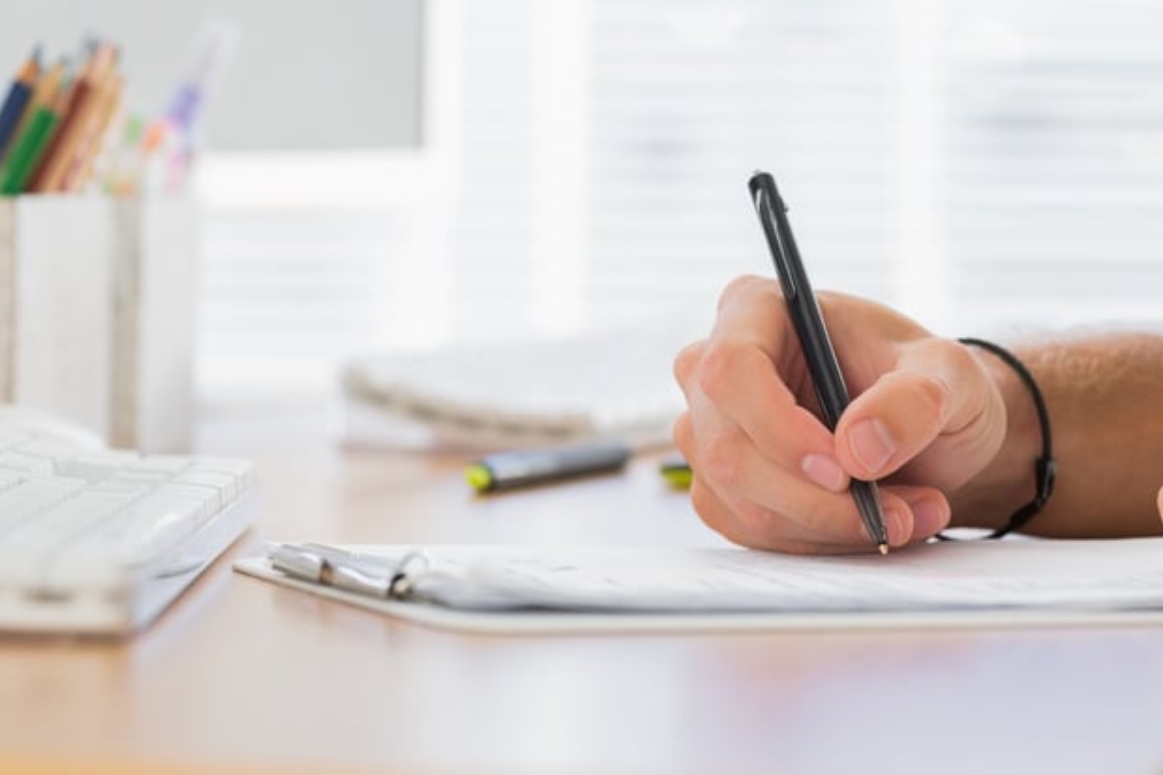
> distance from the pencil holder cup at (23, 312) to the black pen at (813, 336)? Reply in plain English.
Estimated: 17.2 inches.
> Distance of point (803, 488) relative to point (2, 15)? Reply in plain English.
I'd say 25.6 inches.
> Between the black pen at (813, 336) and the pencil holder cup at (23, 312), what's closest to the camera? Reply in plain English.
Should be the black pen.
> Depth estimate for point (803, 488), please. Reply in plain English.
39.5 inches from the camera.
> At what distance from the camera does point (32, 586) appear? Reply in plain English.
33.0 inches or so.
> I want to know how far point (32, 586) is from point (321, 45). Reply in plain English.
37.2 inches
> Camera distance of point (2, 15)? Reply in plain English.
60.4 inches from the camera.
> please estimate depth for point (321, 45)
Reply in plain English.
Roughly 69.2 inches from the viewpoint.
